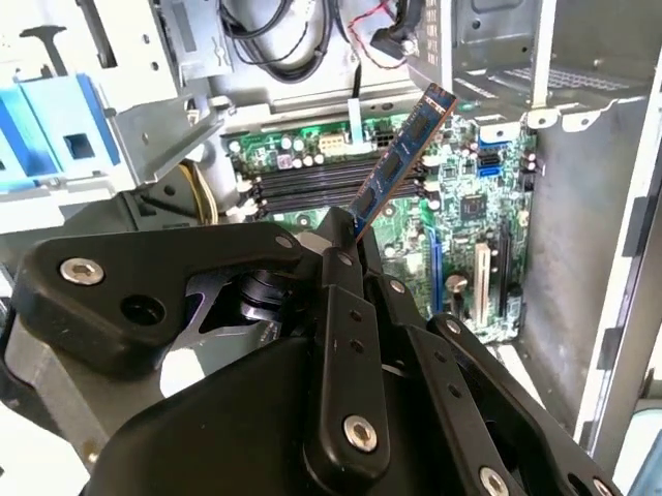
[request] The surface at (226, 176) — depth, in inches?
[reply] That's 13.9in.
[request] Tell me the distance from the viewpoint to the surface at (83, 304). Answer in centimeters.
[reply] The surface at (83, 304) sits about 6.4cm away.
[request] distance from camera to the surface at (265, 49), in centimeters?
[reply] Looks like 30.4cm.
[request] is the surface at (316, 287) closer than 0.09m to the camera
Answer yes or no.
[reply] no
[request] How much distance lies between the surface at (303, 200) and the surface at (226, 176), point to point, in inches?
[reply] Looks like 2.8in.
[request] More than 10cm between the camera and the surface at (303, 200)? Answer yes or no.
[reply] yes
